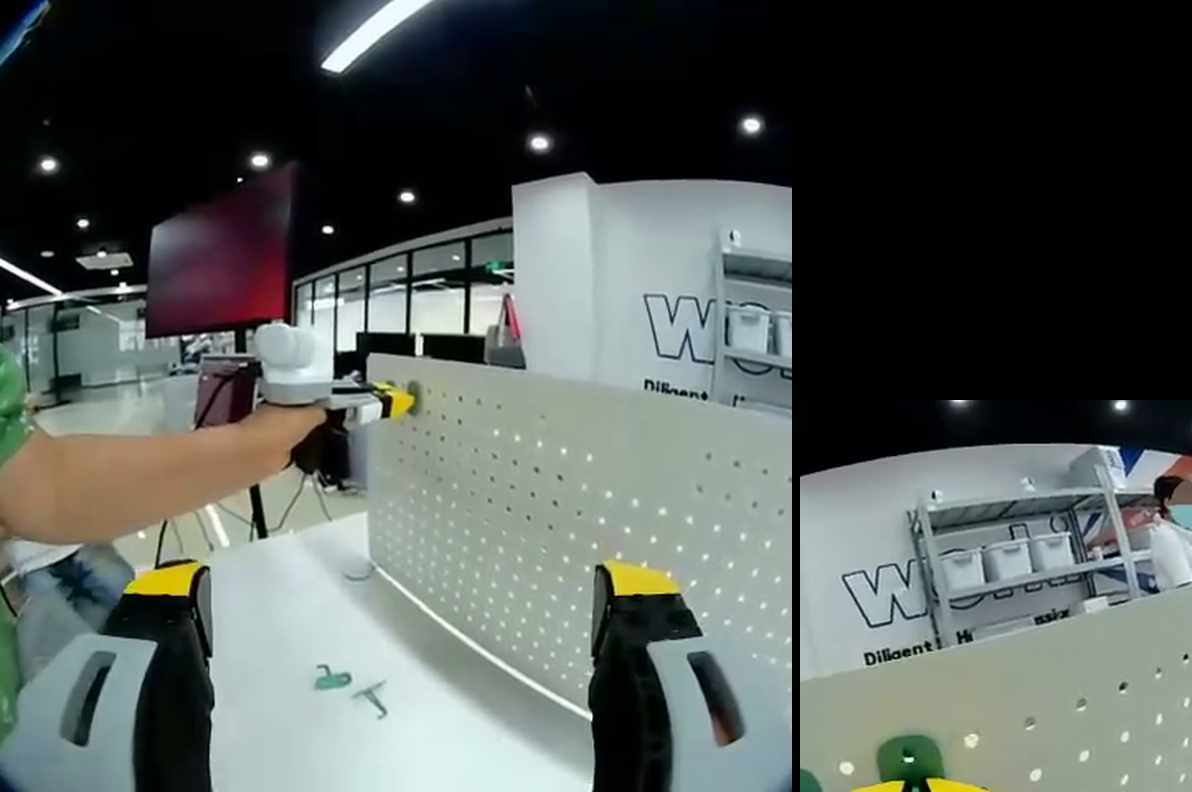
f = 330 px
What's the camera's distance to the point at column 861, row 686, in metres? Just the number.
0.11
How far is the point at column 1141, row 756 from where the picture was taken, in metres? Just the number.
0.15
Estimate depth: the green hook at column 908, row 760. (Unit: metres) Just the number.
0.11
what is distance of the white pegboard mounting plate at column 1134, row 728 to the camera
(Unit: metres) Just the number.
0.15
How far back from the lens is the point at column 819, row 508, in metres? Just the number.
2.34
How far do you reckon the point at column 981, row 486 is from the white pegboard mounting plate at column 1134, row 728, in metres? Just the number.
2.86
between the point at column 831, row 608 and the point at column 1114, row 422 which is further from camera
point at column 1114, row 422
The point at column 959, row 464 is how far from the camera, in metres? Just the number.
2.78
